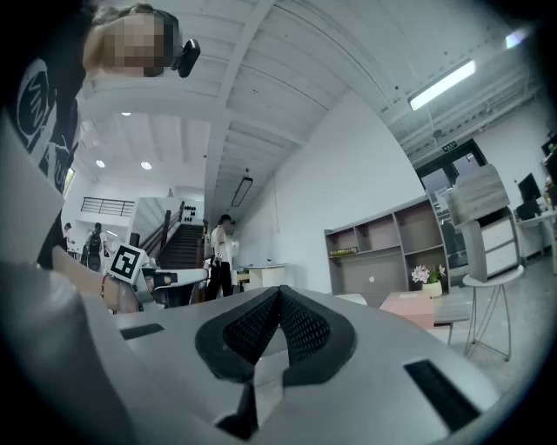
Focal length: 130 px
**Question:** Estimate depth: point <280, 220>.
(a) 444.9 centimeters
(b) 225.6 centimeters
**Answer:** b

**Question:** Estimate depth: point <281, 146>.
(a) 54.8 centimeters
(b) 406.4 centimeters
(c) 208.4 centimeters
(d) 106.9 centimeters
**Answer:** c

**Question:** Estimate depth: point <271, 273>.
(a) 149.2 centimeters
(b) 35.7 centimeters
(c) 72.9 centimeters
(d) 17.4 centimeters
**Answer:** a

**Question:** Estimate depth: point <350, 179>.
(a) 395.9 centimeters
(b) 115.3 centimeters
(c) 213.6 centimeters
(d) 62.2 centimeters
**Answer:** b

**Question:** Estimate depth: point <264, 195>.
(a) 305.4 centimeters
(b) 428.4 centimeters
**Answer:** a

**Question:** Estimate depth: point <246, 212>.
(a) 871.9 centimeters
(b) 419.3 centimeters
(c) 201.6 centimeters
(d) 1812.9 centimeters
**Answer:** b

